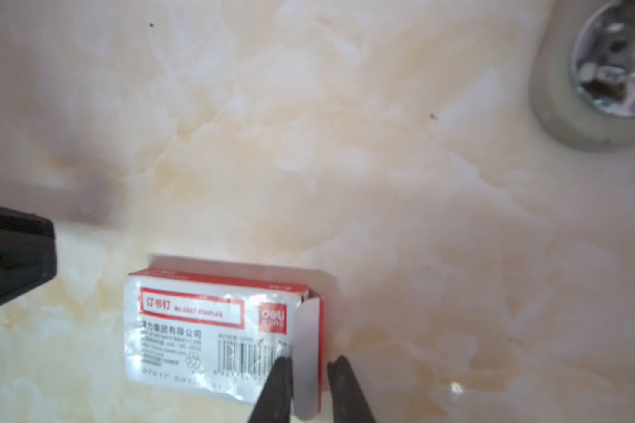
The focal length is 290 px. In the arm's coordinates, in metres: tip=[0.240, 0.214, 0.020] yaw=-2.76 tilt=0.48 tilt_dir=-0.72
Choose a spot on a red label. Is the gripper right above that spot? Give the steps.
Red label: pixel (272, 312)
Where the gripper would land: (306, 374)
Gap right in the image ~ -0.011 m
Gap up in the image ~ 0.018 m
Image right, in the arm's axes = (cos(yaw), sin(yaw)) = (cos(-2.76), sin(-2.76)) = (-0.928, -0.372)
Image up, in the arm's axes = (-sin(yaw), cos(yaw)) = (0.372, -0.928)
Move = gap right * image right + gap up * image up = -0.011 * (-0.928, -0.372) + 0.018 * (0.372, -0.928) = (0.017, -0.013) m
Target = tip + move = (0.240, 0.214) + (0.017, -0.013) = (0.257, 0.201) m
Distance to move = sqrt(0.017**2 + (-0.013)**2) = 0.021 m
Lined up (within 0.02 m)? 0.021 >= 0.02, so no
